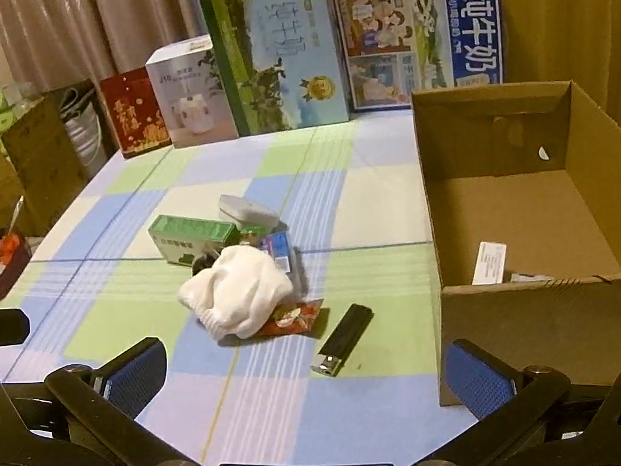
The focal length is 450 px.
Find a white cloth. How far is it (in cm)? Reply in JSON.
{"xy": [232, 298], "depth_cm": 40.8}
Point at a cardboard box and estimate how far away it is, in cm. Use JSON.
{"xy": [411, 35], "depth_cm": 67.4}
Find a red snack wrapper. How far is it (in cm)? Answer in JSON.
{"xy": [288, 319], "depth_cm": 41.5}
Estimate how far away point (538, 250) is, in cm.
43.2
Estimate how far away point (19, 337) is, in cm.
19.4
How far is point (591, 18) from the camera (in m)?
0.665
